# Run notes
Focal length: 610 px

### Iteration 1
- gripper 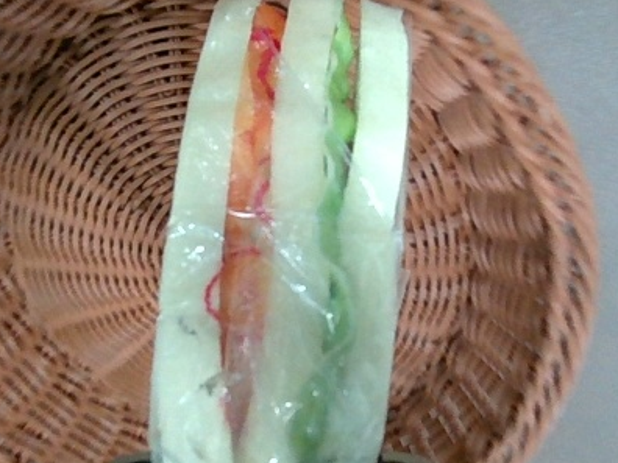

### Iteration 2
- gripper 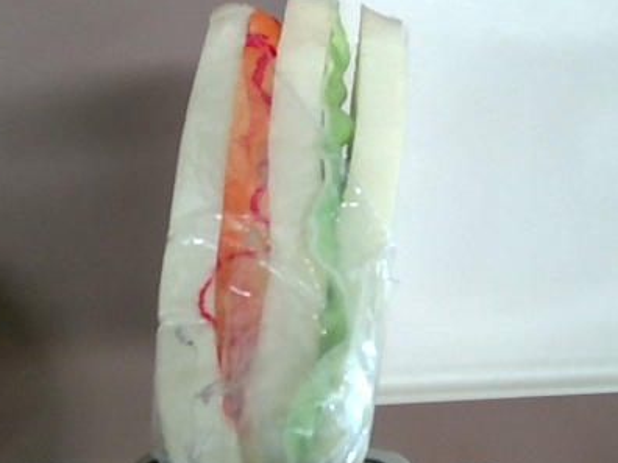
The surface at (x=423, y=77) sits thirty-three centimetres from the camera.
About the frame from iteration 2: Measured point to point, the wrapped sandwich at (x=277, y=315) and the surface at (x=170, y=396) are two centimetres apart.
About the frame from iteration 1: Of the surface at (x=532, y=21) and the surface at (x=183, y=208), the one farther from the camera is the surface at (x=532, y=21).
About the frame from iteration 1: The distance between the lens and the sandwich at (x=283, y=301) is eleven centimetres.
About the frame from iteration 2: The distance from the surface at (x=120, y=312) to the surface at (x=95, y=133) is eleven centimetres.
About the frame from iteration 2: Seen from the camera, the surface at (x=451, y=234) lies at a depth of thirty-six centimetres.
